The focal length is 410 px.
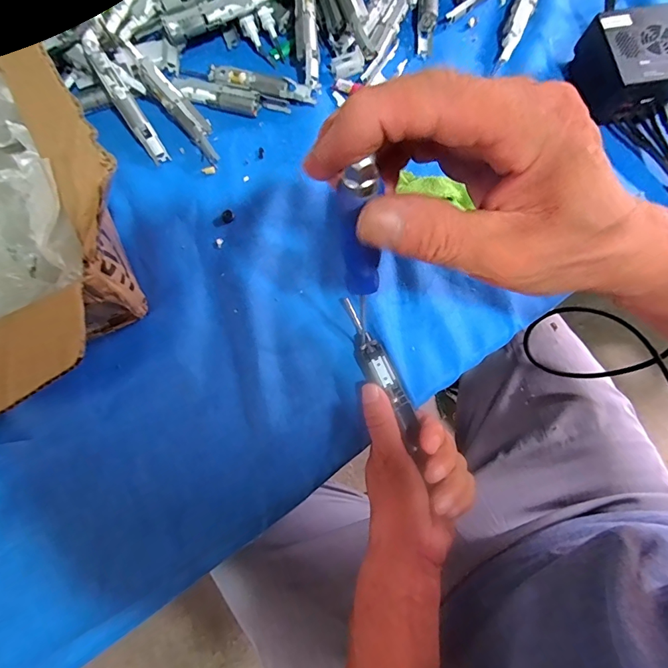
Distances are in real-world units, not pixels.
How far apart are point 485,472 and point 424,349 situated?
17.9 cm

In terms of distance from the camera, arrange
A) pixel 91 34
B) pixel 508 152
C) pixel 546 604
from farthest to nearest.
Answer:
pixel 91 34
pixel 546 604
pixel 508 152

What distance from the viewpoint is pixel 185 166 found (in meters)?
0.38

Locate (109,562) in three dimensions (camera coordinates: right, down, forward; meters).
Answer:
(-0.165, 0.168, 0.302)

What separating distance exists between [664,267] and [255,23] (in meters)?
0.41

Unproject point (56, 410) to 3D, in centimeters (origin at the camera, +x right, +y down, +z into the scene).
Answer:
(-21.4, 5.9, 31.8)

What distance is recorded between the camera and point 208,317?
34.4 cm

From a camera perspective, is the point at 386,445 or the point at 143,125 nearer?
the point at 386,445

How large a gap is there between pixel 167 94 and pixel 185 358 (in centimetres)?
23.5

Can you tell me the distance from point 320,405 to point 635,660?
9.27 inches

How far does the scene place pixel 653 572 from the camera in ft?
0.99

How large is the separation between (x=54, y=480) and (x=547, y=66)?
1.843 feet

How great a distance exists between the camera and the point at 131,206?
36.2 centimetres

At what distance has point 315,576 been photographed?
394 millimetres

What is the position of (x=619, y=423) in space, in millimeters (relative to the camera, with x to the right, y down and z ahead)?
(290, 91, 417)

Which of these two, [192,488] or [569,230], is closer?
[569,230]

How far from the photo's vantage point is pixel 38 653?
28.8cm

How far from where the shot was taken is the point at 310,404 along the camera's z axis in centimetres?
32.9

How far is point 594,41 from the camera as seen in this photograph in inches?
14.20

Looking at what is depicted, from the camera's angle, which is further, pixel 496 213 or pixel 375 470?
pixel 375 470

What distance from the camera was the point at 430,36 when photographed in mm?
400

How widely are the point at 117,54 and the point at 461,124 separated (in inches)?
15.32

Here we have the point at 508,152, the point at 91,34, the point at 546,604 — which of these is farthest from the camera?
the point at 91,34
